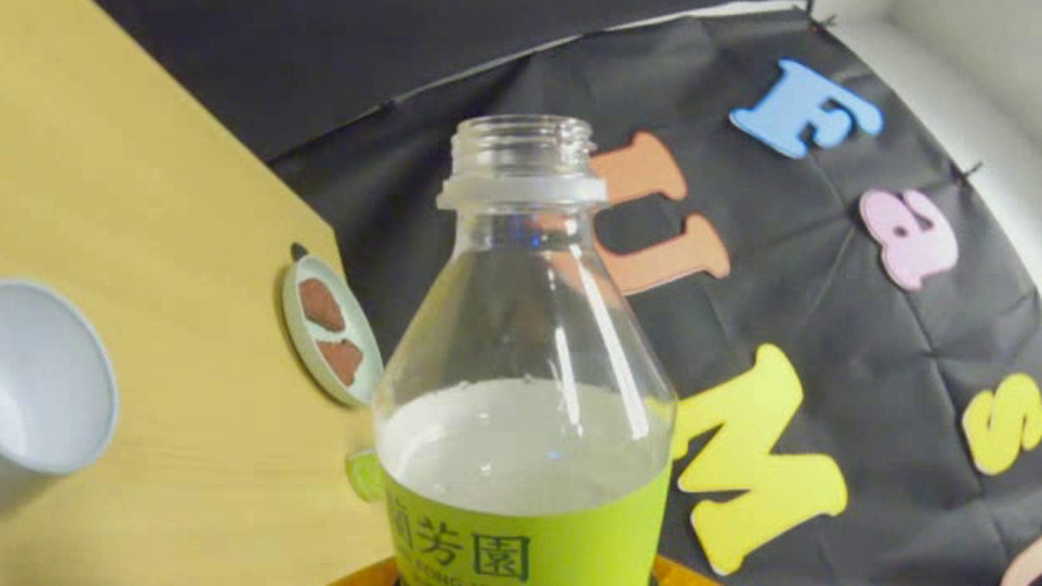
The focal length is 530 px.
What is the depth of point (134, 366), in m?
0.30
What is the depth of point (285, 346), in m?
0.55
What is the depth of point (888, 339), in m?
0.75
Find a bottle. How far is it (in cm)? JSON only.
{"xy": [527, 402], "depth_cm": 9.1}
